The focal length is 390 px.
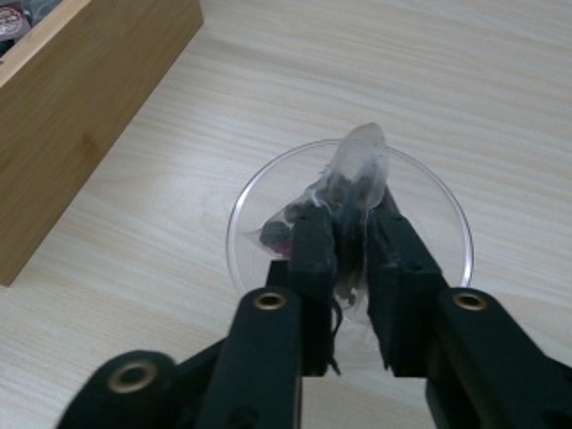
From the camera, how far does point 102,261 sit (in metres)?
0.21

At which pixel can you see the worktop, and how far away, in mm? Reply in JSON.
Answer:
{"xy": [490, 99], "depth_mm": 261}

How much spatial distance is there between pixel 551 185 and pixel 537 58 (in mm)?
119

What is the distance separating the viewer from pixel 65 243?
0.22 metres

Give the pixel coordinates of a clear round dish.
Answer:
(440, 210)

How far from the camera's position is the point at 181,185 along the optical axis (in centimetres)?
23.4

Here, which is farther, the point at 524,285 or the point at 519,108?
the point at 519,108

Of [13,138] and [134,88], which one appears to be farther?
[134,88]

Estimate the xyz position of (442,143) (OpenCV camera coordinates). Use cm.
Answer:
(10.1, -4.5, 24.3)

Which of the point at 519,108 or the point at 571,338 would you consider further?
the point at 519,108

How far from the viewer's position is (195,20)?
0.978 feet

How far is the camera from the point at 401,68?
0.912 feet

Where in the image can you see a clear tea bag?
(351, 183)

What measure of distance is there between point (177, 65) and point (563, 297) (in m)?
0.29

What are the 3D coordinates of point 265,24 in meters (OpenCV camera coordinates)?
(-0.016, -0.150, 0.307)

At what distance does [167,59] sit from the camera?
0.913ft

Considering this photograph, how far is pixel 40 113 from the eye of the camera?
19.5cm

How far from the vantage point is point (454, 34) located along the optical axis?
0.972 feet

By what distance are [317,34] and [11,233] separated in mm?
239

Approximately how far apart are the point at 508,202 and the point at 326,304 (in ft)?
0.63
